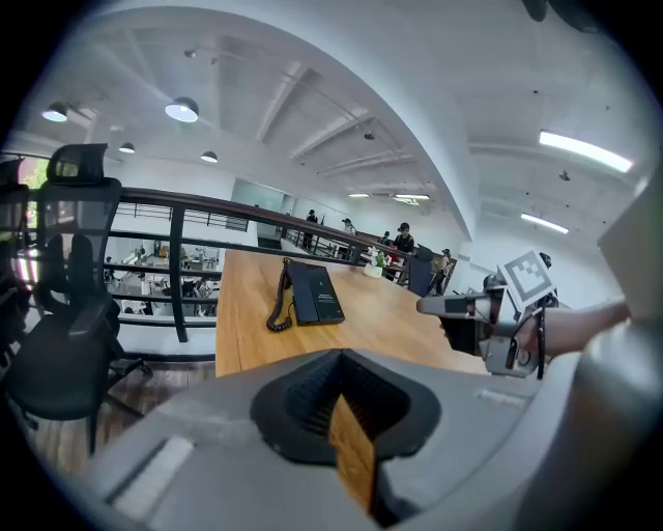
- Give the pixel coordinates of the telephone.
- (314, 295)
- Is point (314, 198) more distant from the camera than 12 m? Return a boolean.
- False
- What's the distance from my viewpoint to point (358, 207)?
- About 6.72 m
